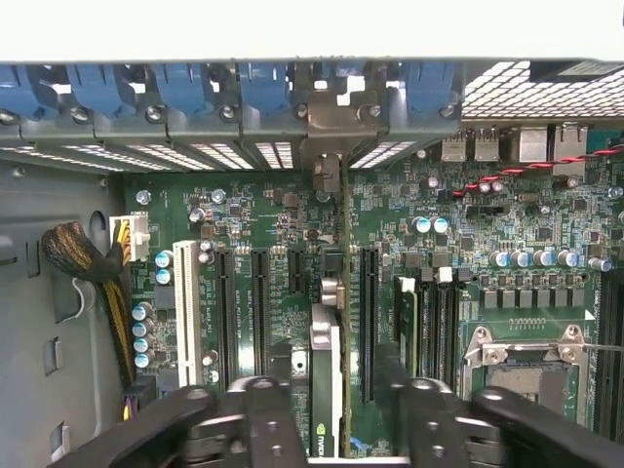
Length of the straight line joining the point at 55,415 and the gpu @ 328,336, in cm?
12.2cm
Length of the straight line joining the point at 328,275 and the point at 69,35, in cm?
12.4cm
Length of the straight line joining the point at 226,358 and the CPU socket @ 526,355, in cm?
17.7cm
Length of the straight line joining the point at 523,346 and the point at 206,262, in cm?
18.8cm
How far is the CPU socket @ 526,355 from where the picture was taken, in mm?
226mm
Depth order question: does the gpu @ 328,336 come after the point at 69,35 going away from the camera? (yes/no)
Yes
